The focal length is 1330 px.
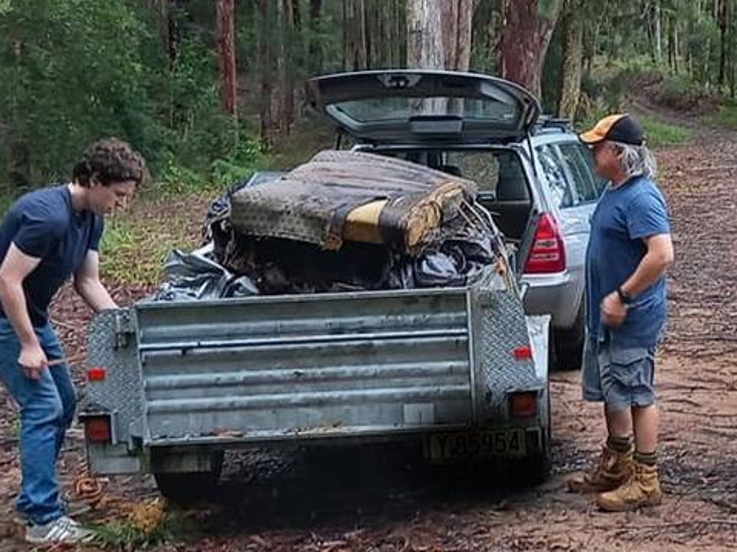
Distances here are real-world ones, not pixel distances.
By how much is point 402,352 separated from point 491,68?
30888 mm

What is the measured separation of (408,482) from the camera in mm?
6670

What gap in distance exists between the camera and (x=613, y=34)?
4454 centimetres

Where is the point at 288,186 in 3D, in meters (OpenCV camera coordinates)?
(-0.39, -0.44, 6.48)

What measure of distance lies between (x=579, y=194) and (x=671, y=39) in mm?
59659

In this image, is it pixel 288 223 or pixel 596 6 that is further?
pixel 596 6

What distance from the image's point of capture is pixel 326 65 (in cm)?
4158

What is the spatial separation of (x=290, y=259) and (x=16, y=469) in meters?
2.13

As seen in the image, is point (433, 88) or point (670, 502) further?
point (433, 88)

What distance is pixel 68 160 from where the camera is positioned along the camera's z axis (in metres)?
25.8

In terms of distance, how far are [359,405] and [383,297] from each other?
18.8 inches

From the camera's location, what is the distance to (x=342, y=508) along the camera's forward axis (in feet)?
20.6

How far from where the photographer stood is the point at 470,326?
5573 mm

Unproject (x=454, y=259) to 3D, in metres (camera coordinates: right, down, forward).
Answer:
(0.42, -0.08, 6.43)

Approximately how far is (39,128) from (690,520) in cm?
2149

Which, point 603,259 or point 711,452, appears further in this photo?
point 711,452

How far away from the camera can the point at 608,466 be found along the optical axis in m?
6.14

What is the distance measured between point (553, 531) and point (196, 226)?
42.4 feet

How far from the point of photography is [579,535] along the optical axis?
5701 millimetres

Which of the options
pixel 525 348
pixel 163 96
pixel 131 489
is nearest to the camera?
pixel 525 348

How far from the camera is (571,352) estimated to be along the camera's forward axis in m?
9.04

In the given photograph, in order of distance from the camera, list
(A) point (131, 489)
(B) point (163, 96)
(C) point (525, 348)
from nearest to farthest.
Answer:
(C) point (525, 348), (A) point (131, 489), (B) point (163, 96)

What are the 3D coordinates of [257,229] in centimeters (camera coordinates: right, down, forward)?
(-53, -22, 631)
